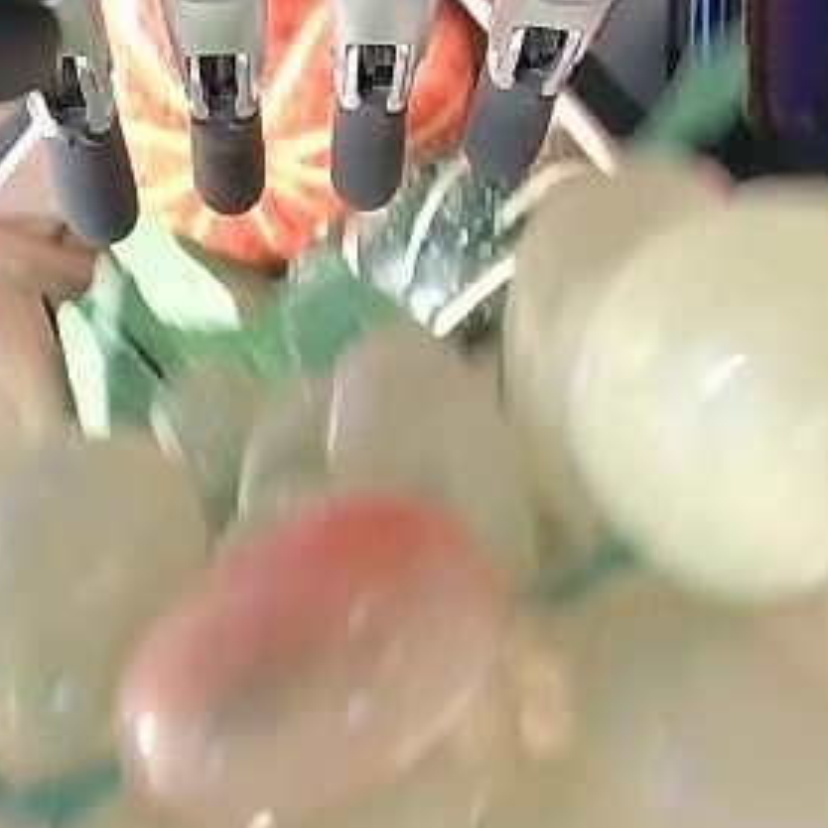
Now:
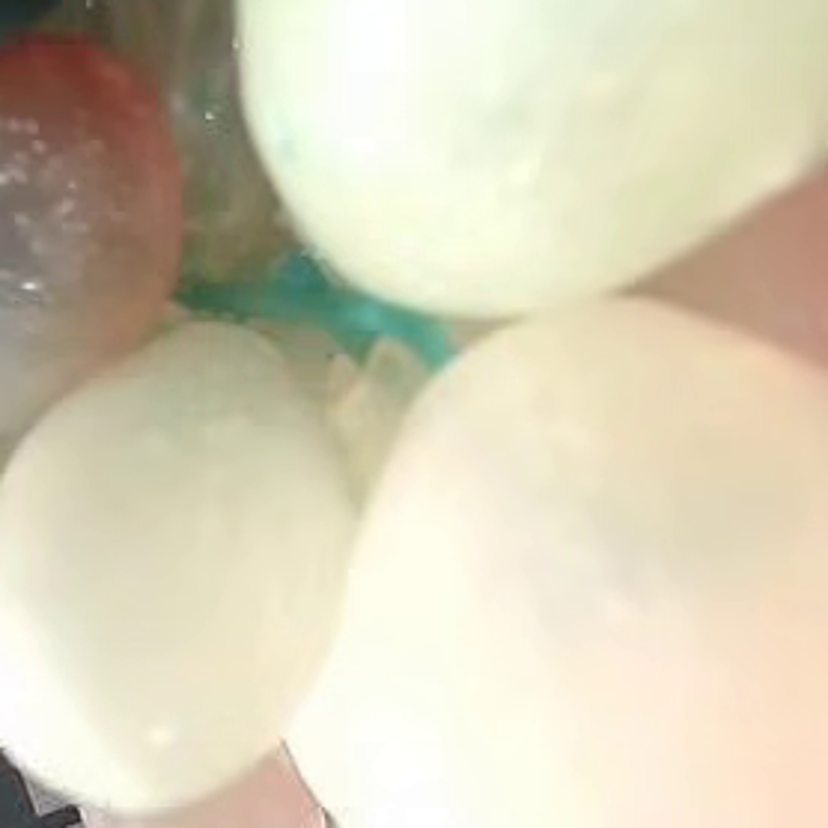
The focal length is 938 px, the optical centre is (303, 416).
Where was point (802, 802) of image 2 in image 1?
out of view
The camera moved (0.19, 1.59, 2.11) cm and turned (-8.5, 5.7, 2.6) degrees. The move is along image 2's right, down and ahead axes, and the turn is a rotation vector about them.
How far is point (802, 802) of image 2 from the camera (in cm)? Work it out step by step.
In image 1: out of view, so can't triangulate
Depth ≈ 5.3 cm
